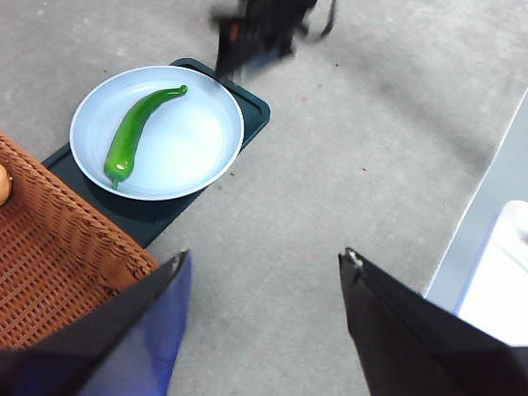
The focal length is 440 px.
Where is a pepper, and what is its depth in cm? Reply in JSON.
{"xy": [121, 155], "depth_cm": 49.9}
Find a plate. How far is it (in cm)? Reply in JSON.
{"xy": [192, 136], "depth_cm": 55.5}
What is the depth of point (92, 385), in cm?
7.4
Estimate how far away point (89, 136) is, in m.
0.527
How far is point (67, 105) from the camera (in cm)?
56.9
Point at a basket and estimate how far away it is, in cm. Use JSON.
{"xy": [57, 259], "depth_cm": 44.3}
